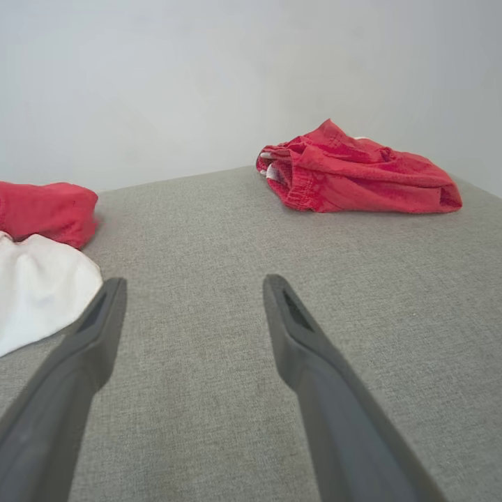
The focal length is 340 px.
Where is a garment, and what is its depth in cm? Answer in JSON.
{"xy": [332, 171], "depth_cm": 28.5}
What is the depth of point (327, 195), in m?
0.301
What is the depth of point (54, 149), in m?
0.556
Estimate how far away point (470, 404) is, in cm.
16.3
